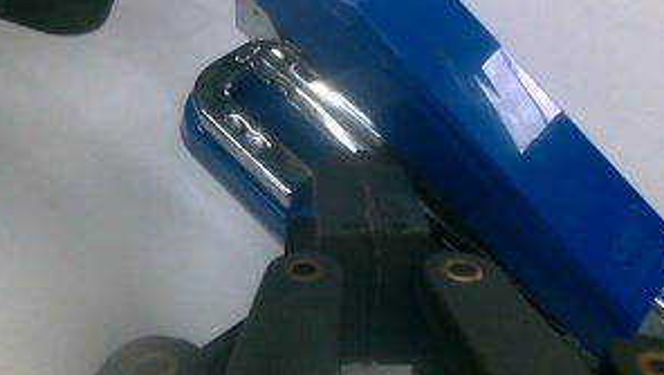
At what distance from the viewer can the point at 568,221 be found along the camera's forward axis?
0.276 ft

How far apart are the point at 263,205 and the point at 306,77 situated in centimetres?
3.3

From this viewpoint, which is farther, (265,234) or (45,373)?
(265,234)

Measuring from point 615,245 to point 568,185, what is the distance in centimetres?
1.2

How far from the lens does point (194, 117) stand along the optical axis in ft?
0.420

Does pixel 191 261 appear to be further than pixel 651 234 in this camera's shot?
Yes

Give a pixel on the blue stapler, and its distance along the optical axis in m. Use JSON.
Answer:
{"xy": [463, 106], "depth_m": 0.086}

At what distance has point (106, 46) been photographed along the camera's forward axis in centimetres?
15.3

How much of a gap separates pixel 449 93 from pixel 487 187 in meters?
0.018

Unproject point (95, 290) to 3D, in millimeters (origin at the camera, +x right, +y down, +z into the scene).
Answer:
(-54, 24, 110)

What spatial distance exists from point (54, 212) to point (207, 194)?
3.8 cm

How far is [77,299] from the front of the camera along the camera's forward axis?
108 millimetres

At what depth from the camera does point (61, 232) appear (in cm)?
11.7

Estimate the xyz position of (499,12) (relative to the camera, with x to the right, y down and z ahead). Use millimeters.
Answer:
(62, -65, 180)

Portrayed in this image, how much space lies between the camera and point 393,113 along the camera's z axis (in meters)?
0.092

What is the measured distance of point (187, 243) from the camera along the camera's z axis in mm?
118

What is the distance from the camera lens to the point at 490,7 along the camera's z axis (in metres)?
0.181

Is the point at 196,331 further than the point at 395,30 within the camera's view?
Yes
